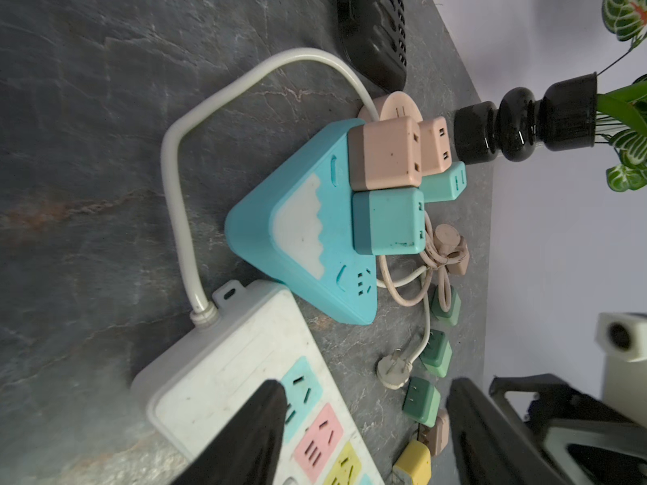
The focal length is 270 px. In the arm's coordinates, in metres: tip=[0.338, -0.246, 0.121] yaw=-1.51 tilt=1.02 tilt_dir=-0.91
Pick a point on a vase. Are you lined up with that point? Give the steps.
Vase: pixel (557, 120)
Going straight down, the gripper lands at: (249, 349)
Offset right in the image ≈ 0.374 m
Offset up in the image ≈ 0.212 m
Image right, in the arm's axes = (cos(yaw), sin(yaw)) = (cos(-1.51), sin(-1.51)) = (0.061, -0.998)
Image up, in the arm's axes = (-sin(yaw), cos(yaw)) = (0.998, 0.061)
Move = offset right × image right + offset up × image up = 0.374 × (0.061, -0.998) + 0.212 × (0.998, 0.061) = (0.234, -0.360) m
New position = tip + move = (0.338, -0.246) + (0.234, -0.360) = (0.572, -0.606) m
Distance to move = √(0.234² + (-0.360)²) = 0.429 m
Lined up (within 0.02 m)? 0.429 ≥ 0.02, so no
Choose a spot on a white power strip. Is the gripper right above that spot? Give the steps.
White power strip: pixel (193, 388)
Going straight down, the gripper lands at: (249, 349)
Offset right in the image ≈ -0.025 m
Offset up in the image ≈ -0.010 m
Image right, in the arm's axes = (cos(yaw), sin(yaw)) = (cos(-1.51), sin(-1.51)) = (0.061, -0.998)
Image up, in the arm's axes = (-sin(yaw), cos(yaw)) = (0.998, 0.061)
Move = offset right × image right + offset up × image up = -0.025 × (0.061, -0.998) + (-0.010) × (0.998, 0.061) = (-0.012, 0.024) m
New position = tip + move = (0.338, -0.246) + (-0.012, 0.024) = (0.326, -0.222) m
Distance to move = √((-0.012)² + 0.024²) = 0.027 m
Lined up (within 0.02 m)? 0.027 ≥ 0.02, so no
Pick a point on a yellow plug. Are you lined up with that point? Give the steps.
Yellow plug: pixel (411, 462)
Going straight down, the gripper lands at: (249, 349)
Offset right in the image ≈ 0.208 m
Offset up in the image ≈ -0.176 m
Image right, in the arm's axes = (cos(yaw), sin(yaw)) = (cos(-1.51), sin(-1.51)) = (0.061, -0.998)
Image up, in the arm's axes = (-sin(yaw), cos(yaw)) = (0.998, 0.061)
Move = offset right × image right + offset up × image up = 0.208 × (0.061, -0.998) + (-0.176) × (0.998, 0.061) = (-0.163, -0.218) m
New position = tip + move = (0.338, -0.246) + (-0.163, -0.218) = (0.175, -0.464) m
Distance to move = √((-0.163)² + (-0.218)²) = 0.272 m
Lined up (within 0.02 m)? 0.272 ≥ 0.02, so no
